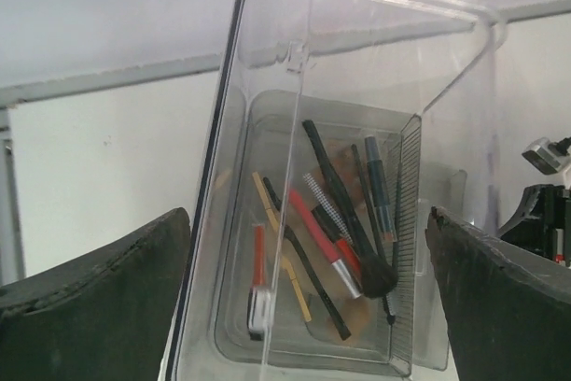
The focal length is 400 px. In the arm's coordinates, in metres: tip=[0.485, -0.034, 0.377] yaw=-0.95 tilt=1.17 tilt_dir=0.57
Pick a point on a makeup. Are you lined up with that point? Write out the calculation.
Makeup: pixel (317, 233)
Going straight down, the gripper lands at: (274, 259)
Error right in the image ≈ 0.041 m
Error up in the image ≈ 0.025 m
Image right, in the arm's axes = (cos(yaw), sin(yaw)) = (cos(-0.95), sin(-0.95)) = (0.582, -0.813)
Image up, in the arm's axes = (-sin(yaw), cos(yaw)) = (0.813, 0.582)
Move = error right × image right + error up × image up = 0.041 × (0.582, -0.813) + 0.025 × (0.813, 0.582) = (0.044, -0.019) m
Goal = tip + move = (0.485, -0.034) + (0.044, -0.019) = (0.529, -0.053) m
Distance to move = √(0.044² + (-0.019)²) = 0.048 m
Lined up (within 0.02 m)? 0.048 ≥ 0.02, so no
